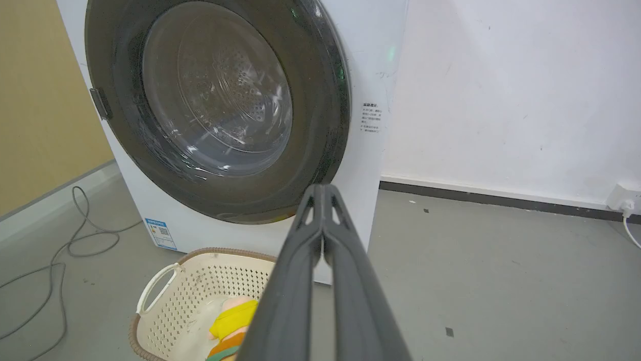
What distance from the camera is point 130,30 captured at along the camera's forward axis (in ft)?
1.30

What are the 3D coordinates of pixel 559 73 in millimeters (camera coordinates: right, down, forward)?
(698, -313, 699)

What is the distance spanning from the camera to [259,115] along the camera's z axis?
49.5 cm

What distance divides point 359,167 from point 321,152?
0.09 metres

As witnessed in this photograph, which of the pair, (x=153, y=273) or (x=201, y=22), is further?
(x=153, y=273)

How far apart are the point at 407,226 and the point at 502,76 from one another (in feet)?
1.80

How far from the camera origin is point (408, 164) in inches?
37.38

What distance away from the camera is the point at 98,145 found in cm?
102.5

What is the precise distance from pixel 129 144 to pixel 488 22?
0.95 metres

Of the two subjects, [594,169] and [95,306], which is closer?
[95,306]

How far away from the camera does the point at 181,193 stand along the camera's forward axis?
53.0cm

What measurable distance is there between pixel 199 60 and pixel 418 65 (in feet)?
2.06

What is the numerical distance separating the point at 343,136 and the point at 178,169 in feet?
1.20

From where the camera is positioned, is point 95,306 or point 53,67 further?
point 53,67

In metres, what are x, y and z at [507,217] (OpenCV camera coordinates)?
(0.689, 0.137, 0.910)

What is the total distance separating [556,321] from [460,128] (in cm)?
59.1

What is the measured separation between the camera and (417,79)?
788mm

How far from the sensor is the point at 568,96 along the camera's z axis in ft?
2.38

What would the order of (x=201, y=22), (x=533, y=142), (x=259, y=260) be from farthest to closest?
(x=533, y=142), (x=259, y=260), (x=201, y=22)

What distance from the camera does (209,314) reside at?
58.7cm

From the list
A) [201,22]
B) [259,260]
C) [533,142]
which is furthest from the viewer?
[533,142]

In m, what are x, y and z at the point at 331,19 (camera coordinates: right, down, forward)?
(0.014, -0.218, 0.334)

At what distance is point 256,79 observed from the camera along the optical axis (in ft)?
1.49
